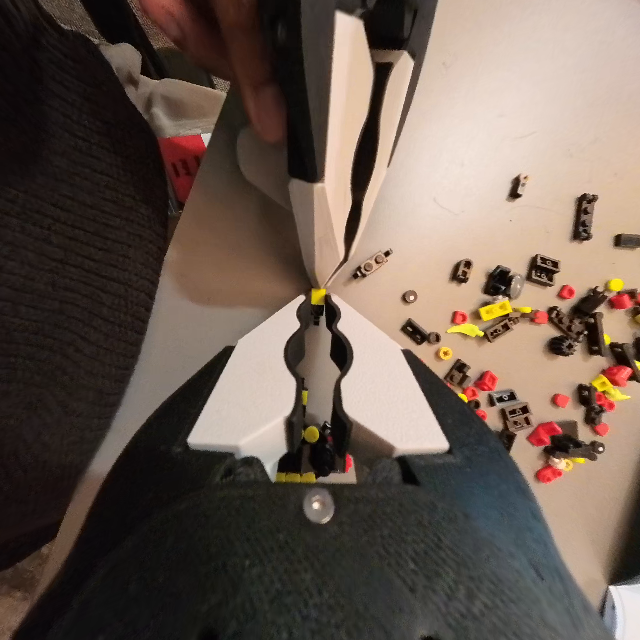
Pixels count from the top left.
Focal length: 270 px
Work out whether the black-and-yellow partial build at (311, 453) or the surface at (325, 27) is the more distant one.
the black-and-yellow partial build at (311, 453)
distance from camera to the beige table at (485, 104)?
7 inches
Let me know the depth of the surface at (250, 412).
3 inches
What's the z-distance of the surface at (512, 230) from the camera?
7 inches
camera to the surface at (629, 98) distance pls
7 inches
How far is the surface at (512, 230) to the black-and-yellow partial build at (311, 453)?
7 inches
Check whether the surface at (313, 225) lies at a greater depth than the surface at (424, 142).
nope
